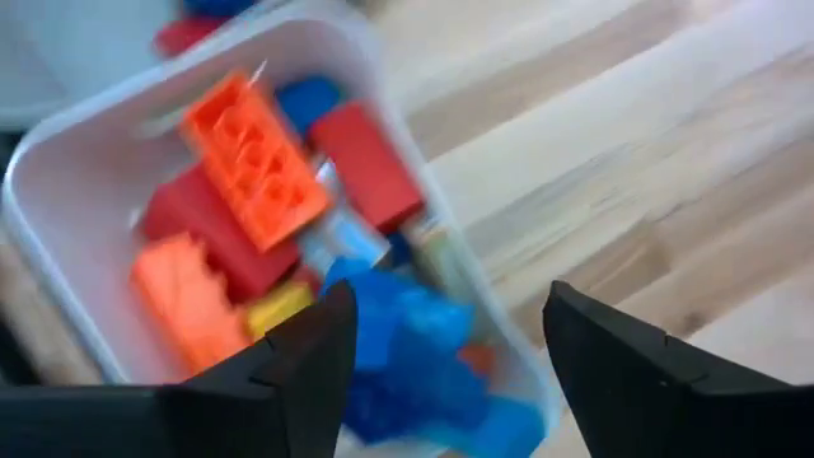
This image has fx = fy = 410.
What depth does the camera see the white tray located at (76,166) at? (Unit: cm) 15.3 cm
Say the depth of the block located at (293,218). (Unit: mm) 170 mm
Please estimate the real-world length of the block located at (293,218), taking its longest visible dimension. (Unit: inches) 2.6 in
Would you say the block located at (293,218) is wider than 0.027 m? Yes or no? yes
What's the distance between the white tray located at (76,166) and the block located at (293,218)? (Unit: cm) 8.1 cm
